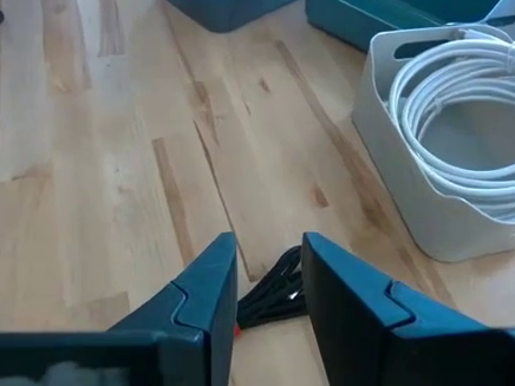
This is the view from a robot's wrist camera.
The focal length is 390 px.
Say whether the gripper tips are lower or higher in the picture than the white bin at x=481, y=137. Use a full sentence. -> In the picture, the gripper tips appear lower than the white bin at x=481, y=137.
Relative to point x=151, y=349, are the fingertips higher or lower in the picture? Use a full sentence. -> The fingertips are higher in the picture.
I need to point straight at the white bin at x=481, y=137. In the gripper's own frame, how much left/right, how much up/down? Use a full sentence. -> Move the gripper 0.224 m to the right and 0.030 m down.
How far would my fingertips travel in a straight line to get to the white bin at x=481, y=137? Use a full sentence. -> The white bin at x=481, y=137 sits 0.355 m from the gripper's fingertips.
